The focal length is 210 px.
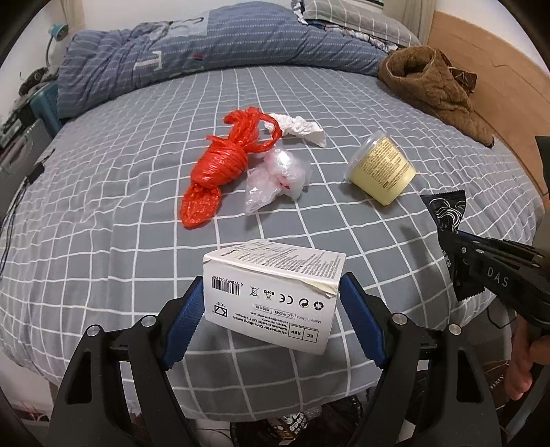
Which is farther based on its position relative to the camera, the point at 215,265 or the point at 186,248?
the point at 186,248

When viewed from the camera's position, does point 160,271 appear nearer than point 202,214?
Yes

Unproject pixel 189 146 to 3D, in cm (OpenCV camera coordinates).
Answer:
(-13.9, -13.2, 31.7)

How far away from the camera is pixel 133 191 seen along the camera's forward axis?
26.3 centimetres

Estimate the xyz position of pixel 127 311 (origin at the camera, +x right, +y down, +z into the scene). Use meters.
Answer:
(-0.147, 0.086, 0.163)

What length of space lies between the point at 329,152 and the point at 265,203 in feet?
0.518

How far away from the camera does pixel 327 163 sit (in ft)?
0.971

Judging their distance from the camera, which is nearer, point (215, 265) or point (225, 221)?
point (215, 265)

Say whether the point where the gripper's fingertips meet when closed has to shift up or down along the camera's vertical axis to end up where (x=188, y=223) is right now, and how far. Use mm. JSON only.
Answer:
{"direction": "up", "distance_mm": 38}

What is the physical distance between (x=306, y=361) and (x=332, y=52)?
958 millimetres

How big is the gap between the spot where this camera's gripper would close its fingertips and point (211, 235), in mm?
120

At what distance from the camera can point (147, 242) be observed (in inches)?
8.30

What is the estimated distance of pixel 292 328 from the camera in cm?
8.7

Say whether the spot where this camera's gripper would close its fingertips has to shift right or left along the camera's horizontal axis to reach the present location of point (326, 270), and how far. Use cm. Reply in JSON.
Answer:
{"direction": "right", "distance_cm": 2.6}

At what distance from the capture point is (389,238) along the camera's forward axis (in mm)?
221

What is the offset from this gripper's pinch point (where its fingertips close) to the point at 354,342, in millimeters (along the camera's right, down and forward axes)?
(74, 71, 31)

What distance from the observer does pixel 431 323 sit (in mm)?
166

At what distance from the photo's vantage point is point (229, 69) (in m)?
0.645

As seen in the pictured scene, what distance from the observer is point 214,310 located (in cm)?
10.2

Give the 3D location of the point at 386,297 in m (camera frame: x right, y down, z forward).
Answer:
(0.111, 0.071, 0.179)

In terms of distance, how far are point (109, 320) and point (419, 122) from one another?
0.756 meters

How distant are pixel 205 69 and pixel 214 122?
0.506 meters

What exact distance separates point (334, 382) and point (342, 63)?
39.10 inches

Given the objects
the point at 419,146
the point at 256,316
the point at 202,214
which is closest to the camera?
the point at 256,316

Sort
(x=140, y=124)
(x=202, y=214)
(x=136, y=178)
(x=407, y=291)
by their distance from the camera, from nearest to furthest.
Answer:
1. (x=407, y=291)
2. (x=202, y=214)
3. (x=136, y=178)
4. (x=140, y=124)

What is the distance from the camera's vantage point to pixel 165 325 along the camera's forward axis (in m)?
0.068

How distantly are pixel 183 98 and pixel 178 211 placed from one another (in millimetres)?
441
